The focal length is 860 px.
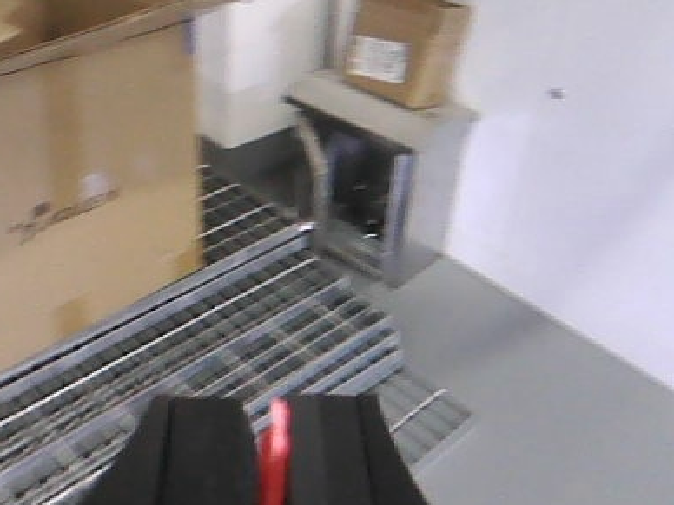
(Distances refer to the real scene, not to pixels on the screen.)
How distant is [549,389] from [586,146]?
44.5 cm

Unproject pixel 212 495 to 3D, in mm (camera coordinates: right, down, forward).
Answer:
(-14, 28, 98)

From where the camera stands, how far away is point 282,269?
5.081 feet

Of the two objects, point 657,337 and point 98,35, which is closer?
point 98,35

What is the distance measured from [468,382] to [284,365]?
390mm

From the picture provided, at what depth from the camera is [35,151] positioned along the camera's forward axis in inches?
42.23

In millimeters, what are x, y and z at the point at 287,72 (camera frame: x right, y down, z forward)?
(-117, -425, 2000)

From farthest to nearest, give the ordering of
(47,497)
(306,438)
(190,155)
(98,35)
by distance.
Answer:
(190,155) > (47,497) > (98,35) > (306,438)

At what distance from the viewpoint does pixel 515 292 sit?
5.991 ft

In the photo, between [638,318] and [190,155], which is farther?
[638,318]

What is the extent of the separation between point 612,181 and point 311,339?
1.968ft

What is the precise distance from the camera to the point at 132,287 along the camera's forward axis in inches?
52.21

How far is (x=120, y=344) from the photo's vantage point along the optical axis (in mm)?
1346

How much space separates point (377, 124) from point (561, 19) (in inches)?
14.41

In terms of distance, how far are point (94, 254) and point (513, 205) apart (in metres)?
0.875

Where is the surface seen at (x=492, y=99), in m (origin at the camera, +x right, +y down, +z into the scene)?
(0.298, -0.296, 1.679)

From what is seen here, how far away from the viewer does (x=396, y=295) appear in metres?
1.797

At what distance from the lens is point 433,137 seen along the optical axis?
5.385ft

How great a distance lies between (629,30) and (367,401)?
1.438 m

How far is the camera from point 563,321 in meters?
1.759

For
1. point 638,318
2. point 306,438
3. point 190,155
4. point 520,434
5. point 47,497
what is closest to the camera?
point 306,438

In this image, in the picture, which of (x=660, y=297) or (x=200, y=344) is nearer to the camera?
(x=200, y=344)

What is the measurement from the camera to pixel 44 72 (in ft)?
3.375
